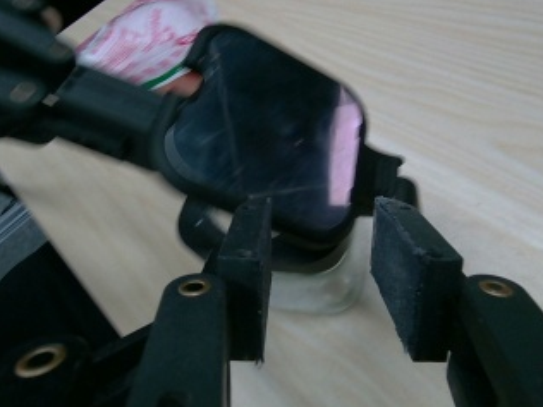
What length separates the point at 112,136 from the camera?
0.393ft

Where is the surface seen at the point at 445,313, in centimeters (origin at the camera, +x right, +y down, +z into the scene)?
(3.4, 2.2, 7.1)

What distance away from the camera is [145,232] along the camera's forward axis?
0.273 meters

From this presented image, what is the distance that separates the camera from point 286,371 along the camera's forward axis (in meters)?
0.198

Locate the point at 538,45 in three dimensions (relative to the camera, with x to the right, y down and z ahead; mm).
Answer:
(196, -116, 262)

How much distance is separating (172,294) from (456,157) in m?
0.220

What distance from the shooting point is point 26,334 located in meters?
0.366

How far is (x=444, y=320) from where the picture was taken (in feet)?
0.235

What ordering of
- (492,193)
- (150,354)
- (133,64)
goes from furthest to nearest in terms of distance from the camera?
1. (133,64)
2. (492,193)
3. (150,354)

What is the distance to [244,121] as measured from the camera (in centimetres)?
13.2

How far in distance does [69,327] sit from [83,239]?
0.396ft

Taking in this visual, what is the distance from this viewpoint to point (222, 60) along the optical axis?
0.443ft

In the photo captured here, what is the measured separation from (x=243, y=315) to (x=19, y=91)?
9.2 centimetres

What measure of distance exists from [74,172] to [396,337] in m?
0.286

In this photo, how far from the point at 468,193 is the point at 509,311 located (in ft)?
0.591

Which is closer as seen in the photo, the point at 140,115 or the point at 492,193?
the point at 140,115

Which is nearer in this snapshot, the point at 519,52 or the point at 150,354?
the point at 150,354

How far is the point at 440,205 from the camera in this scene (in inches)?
8.69

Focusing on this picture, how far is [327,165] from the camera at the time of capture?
136 millimetres

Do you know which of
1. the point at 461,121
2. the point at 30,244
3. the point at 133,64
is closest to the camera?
the point at 461,121

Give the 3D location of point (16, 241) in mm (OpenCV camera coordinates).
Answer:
(-755, 112, 1143)

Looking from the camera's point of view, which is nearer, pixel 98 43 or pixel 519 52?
pixel 519 52

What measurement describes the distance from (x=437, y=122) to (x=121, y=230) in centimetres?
23.8
